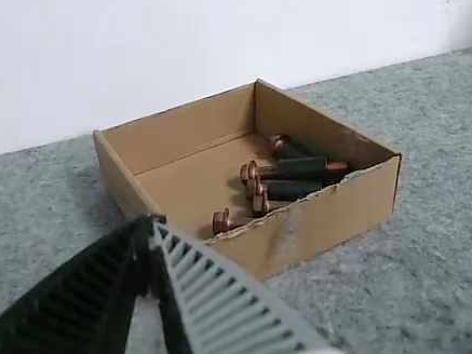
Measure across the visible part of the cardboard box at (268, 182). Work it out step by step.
Actual size ≈ 18.2 cm
Opposite edges: (135, 120), (367, 229)
Apparent size = sqrt((367 - 135)^2 + (229 - 120)^2) = 256 px
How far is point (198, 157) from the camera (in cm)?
41.0
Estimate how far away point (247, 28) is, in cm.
47.4
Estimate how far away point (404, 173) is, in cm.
35.9
